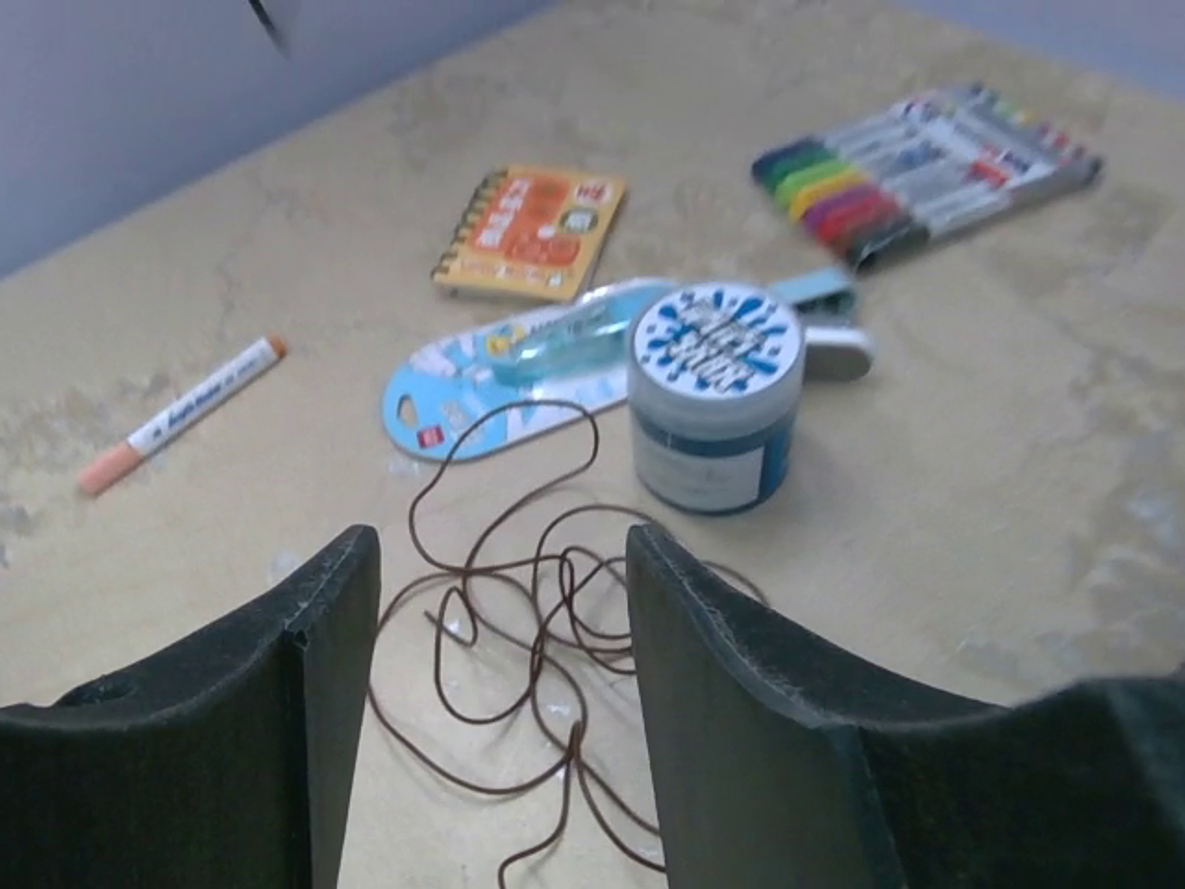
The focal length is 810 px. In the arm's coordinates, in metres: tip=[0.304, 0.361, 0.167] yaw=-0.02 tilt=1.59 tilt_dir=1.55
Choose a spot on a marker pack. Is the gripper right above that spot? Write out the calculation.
Marker pack: at (895, 180)
Spot straight below the gripper: (595, 798)
Error right in the picture ~ 0.178 m
Error up in the picture ~ 0.289 m
Picture right, in the arm's axes = (cos(yaw), sin(yaw)) = (cos(-0.02), sin(-0.02)) = (1.000, -0.020)
Picture up, in the arm's axes = (-sin(yaw), cos(yaw)) = (0.020, 1.000)
Move = error right * picture right + error up * picture up = 0.178 * (1.000, -0.020) + 0.289 * (0.020, 1.000) = (0.184, 0.285) m
Target = tip + move = (0.304, 0.361) + (0.184, 0.285) = (0.488, 0.646) m
Distance to move = sqrt(0.184**2 + 0.285**2) = 0.339 m
Lined up (within 0.02 m)? 0.339 >= 0.02, so no
